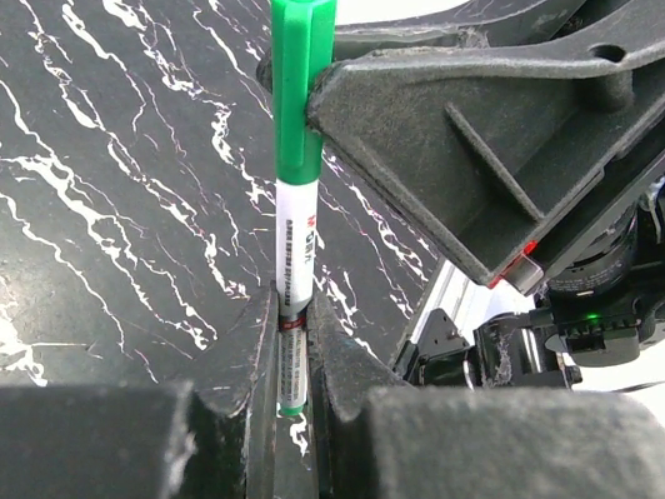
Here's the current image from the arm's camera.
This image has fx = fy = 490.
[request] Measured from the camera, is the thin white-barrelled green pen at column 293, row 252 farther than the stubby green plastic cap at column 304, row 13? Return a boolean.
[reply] True
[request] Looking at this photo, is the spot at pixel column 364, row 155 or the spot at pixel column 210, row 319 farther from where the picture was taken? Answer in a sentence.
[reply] I'd go with the spot at pixel column 210, row 319.
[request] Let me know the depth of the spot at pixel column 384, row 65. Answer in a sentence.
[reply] It's 9.7 centimetres away.
